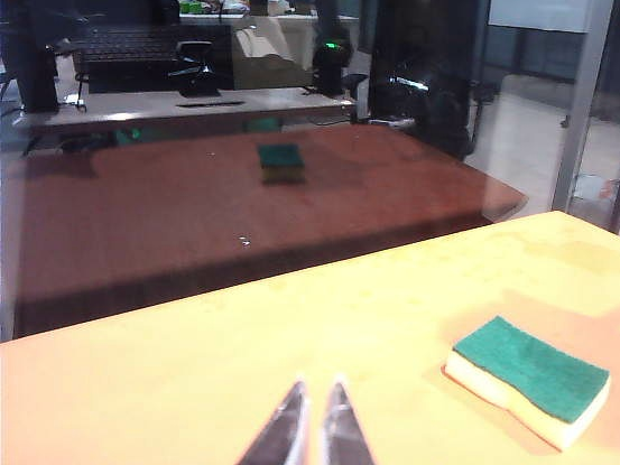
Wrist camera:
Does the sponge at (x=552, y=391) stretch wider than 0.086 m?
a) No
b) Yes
a)
